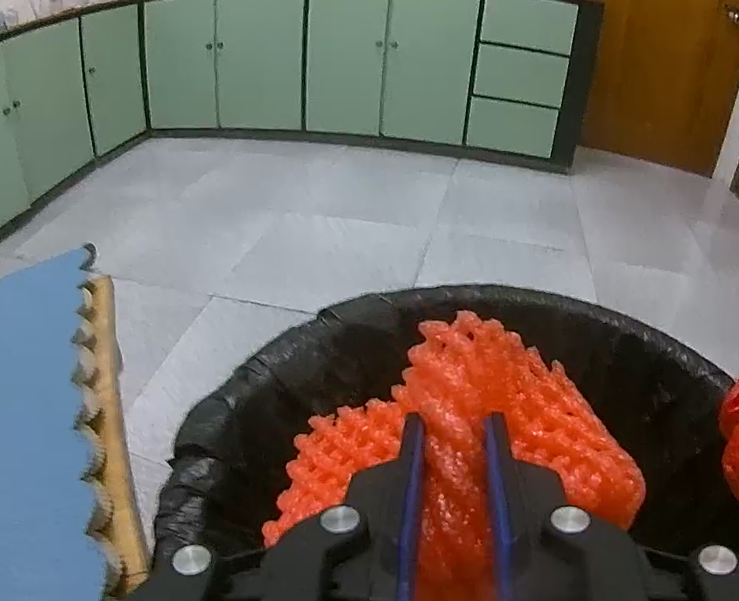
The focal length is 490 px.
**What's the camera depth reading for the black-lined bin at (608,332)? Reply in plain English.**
Around 0.28 metres.

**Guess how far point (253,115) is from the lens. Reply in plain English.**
Close to 2.14 metres.

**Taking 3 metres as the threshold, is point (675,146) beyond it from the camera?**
No.

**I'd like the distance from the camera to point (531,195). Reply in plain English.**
That's 1.72 metres.

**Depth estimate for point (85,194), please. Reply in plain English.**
1.79 metres or so.

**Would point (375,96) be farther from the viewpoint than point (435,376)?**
Yes.

